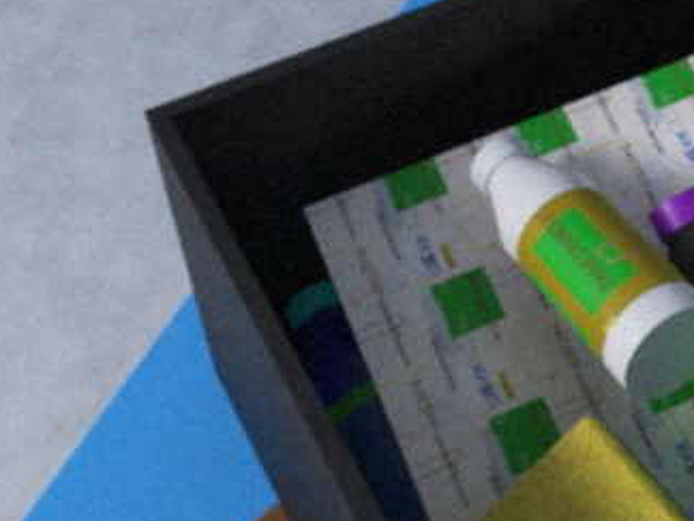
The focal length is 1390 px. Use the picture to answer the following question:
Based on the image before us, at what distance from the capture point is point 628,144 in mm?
646

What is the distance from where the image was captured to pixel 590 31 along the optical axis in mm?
676

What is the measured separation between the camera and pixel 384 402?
0.614m

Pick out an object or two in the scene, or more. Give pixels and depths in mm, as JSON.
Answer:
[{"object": "bottle", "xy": [598, 271], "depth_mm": 549}]

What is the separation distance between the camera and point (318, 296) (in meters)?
0.695

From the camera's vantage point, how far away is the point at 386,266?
2.091 feet

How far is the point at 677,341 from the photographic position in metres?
0.538

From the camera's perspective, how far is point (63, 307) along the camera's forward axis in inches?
68.79
